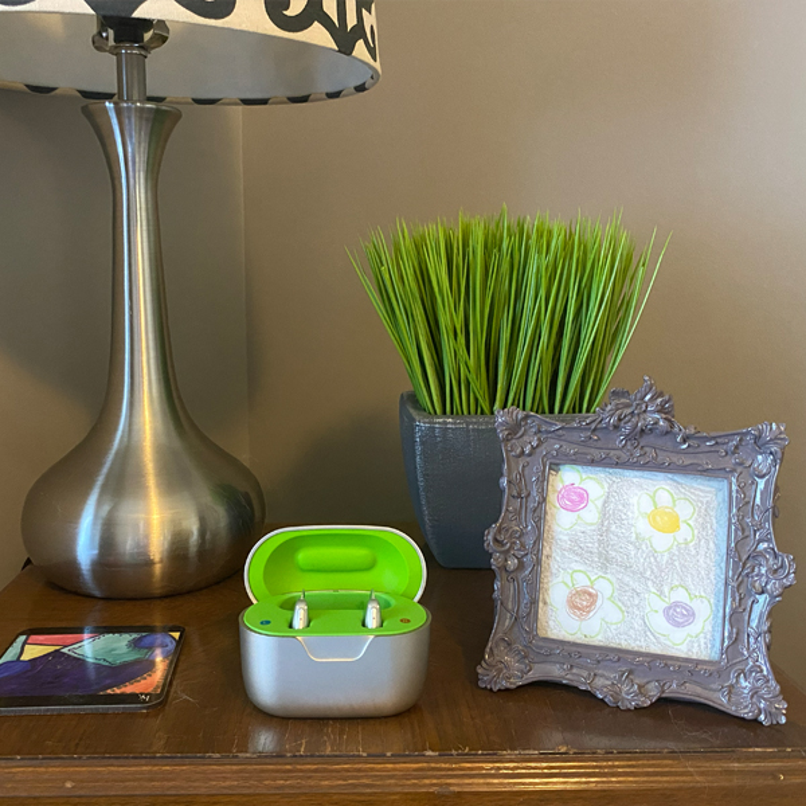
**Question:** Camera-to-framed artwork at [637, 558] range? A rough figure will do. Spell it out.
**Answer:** twenty-three inches

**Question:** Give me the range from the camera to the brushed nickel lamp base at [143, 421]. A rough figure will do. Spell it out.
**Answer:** twenty-seven inches

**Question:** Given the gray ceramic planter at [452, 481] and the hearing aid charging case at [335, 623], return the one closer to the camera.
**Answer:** the hearing aid charging case

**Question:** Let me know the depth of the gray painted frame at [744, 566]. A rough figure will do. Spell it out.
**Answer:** twenty-two inches

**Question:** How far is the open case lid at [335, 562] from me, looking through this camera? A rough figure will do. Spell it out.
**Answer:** twenty-five inches

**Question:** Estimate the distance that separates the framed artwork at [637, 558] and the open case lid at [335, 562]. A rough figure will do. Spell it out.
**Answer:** six inches

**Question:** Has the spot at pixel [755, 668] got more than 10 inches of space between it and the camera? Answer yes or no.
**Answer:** yes

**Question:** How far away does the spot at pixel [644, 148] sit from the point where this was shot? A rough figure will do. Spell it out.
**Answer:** thirty-five inches

